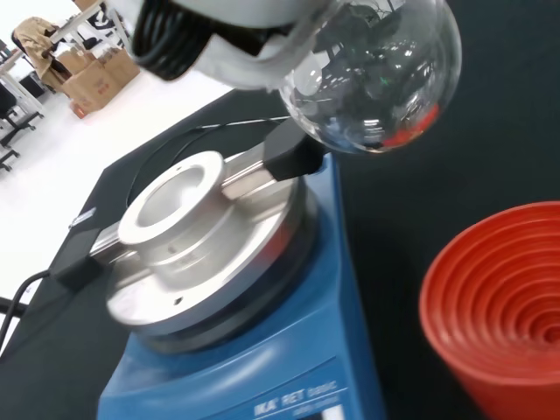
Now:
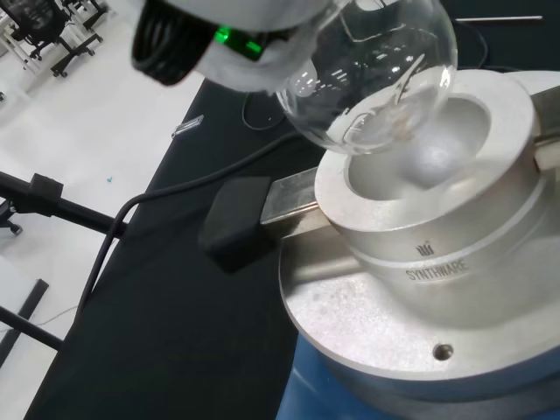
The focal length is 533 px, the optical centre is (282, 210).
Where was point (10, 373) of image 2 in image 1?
out of view
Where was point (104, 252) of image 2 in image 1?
[5, 329]
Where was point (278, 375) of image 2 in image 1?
hidden
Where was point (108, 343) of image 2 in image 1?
[8, 396]
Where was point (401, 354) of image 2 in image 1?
[159, 309]
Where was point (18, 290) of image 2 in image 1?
out of view
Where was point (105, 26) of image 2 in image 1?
[23, 141]
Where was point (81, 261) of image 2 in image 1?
hidden
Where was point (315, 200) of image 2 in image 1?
[118, 234]
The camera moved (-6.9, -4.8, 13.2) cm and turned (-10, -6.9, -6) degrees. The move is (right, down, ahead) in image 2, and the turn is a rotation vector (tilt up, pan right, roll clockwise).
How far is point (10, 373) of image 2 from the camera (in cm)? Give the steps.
Match in image 1: out of view, so can't triangulate
Depth ≈ 223.9 cm
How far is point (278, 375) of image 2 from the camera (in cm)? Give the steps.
Match in image 1: hidden, so can't triangulate
Depth ≈ 30.9 cm
